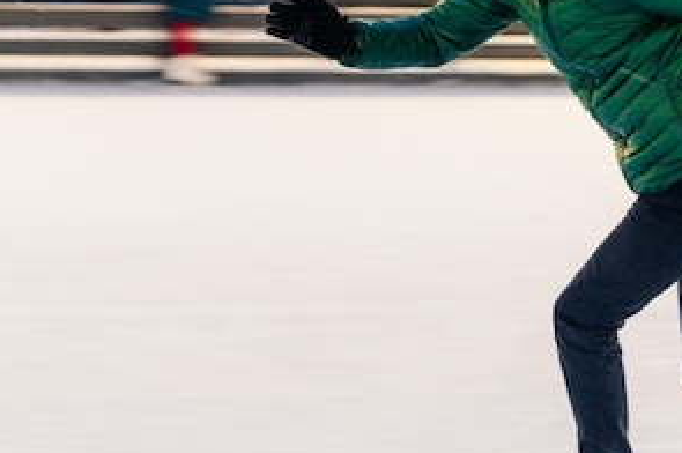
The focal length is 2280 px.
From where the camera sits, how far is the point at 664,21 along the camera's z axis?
397cm

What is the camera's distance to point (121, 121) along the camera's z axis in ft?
42.9

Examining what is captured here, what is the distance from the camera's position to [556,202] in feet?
33.0

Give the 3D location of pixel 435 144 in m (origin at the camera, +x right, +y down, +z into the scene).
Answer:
(0.50, -0.44, 12.16)

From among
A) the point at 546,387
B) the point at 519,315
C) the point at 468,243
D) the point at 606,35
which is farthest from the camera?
the point at 468,243

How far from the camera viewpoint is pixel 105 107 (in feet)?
45.3

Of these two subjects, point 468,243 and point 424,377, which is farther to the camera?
point 468,243

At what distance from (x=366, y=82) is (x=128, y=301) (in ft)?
25.6

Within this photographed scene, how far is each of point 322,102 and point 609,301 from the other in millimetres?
10245

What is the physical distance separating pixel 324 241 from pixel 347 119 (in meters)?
4.57

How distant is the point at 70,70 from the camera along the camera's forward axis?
1535cm

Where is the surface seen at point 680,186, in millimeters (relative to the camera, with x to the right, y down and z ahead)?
(602, -71, 4022)

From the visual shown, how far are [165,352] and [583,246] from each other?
2607 mm

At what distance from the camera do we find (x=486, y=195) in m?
10.2

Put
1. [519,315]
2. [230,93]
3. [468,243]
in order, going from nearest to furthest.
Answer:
[519,315] < [468,243] < [230,93]

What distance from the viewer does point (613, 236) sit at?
4093mm

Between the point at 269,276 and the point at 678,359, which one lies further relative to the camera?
the point at 269,276

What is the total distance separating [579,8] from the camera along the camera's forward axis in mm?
3937

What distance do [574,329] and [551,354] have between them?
8.17 ft

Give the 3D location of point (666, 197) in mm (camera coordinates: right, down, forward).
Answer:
(579, -51, 4031)

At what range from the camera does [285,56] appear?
1546cm

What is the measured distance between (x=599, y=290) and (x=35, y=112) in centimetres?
976
